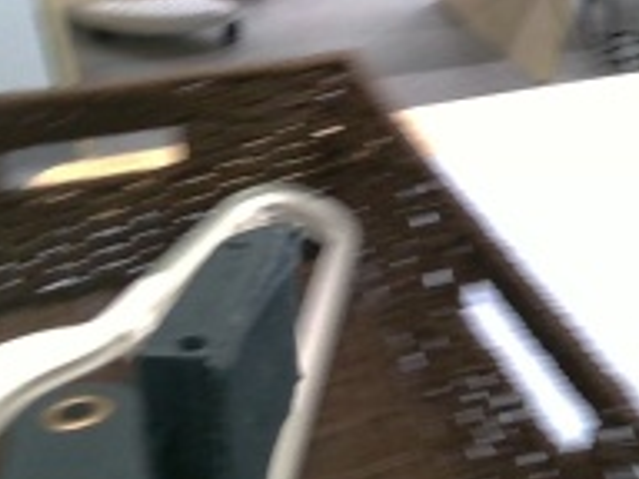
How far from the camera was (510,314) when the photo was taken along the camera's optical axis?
0.807ft

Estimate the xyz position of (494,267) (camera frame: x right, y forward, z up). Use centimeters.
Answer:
(6.3, 25.4, -1.0)

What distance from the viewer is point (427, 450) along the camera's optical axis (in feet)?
1.045

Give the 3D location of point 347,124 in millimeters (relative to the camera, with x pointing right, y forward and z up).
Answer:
(16, 375, 59)

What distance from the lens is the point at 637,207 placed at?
47.0cm

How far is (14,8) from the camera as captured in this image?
1.320m

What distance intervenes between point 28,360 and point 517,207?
0.314 metres

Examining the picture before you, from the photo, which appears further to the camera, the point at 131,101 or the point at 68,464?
the point at 131,101

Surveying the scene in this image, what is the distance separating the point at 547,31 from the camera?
1.793m

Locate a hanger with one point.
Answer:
[334,241]

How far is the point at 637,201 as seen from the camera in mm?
474

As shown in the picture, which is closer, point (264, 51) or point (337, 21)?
point (264, 51)

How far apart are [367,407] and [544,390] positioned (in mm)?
119

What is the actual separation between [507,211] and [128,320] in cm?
26.3

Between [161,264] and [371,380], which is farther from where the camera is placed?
[161,264]

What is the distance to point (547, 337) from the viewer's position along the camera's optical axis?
0.228m

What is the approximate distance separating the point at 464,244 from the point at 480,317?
29 millimetres

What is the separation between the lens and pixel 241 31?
204.8 centimetres
